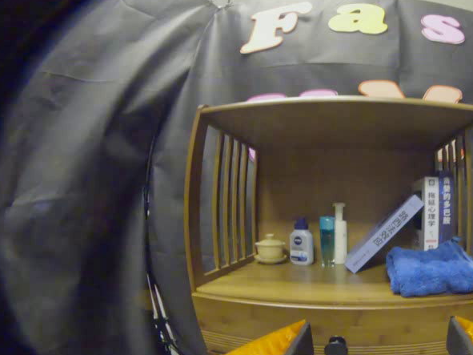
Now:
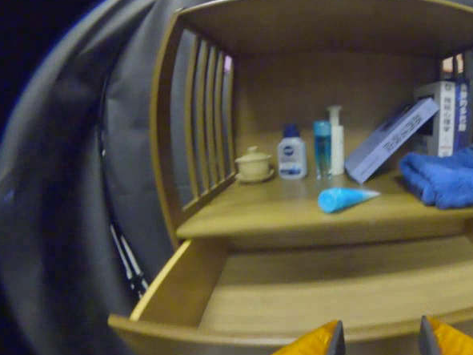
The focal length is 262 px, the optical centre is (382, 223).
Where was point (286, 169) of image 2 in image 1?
[295, 256]
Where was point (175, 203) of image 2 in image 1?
[199, 269]
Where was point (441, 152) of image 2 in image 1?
[427, 245]
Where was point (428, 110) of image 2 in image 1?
[414, 206]
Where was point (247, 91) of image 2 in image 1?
[269, 180]
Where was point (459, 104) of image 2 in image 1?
[443, 198]
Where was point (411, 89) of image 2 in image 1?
[410, 181]
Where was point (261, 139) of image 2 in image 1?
[278, 225]
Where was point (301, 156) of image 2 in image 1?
[308, 246]
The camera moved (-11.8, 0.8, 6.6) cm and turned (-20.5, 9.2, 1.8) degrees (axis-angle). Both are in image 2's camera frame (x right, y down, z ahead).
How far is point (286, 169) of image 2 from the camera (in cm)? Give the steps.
In image 1: (295, 256)
Lens distortion: too large to triangulate
Depth by eye ~ 54.0 cm
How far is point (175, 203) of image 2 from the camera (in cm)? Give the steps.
In image 1: (199, 269)
Lens distortion: too large to triangulate
Depth by eye ~ 28.8 cm
